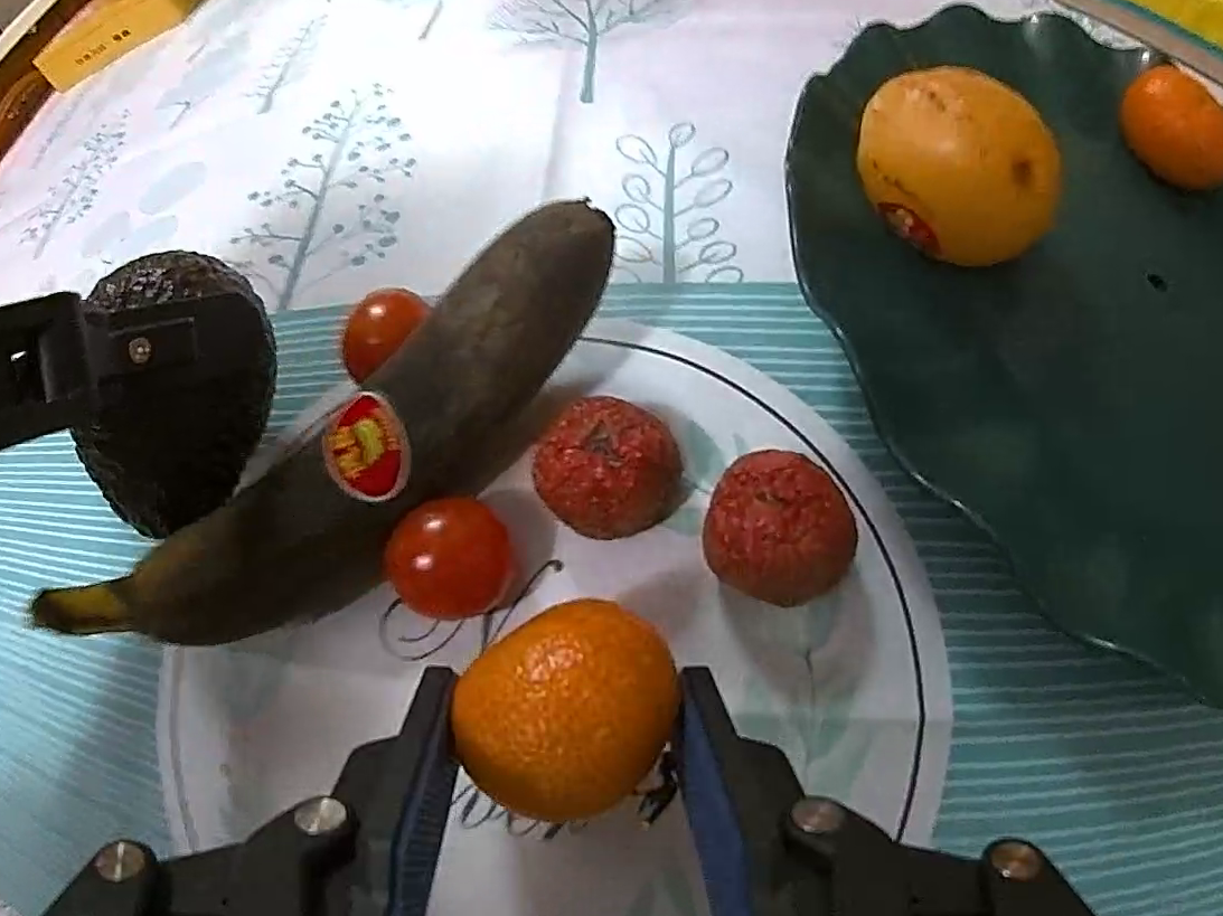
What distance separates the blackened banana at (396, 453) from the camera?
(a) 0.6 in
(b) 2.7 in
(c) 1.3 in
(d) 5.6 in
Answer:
d
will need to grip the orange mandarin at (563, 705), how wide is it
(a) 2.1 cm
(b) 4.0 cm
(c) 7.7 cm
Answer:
b
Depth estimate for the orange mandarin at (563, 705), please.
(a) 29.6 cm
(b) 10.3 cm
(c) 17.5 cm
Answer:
b
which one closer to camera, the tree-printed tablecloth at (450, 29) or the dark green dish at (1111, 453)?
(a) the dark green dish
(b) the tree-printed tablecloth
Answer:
a
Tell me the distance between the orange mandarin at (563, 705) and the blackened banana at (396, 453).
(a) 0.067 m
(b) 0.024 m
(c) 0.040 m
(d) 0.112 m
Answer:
a
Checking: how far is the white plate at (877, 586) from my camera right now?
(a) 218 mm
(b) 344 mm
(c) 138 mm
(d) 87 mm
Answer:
c
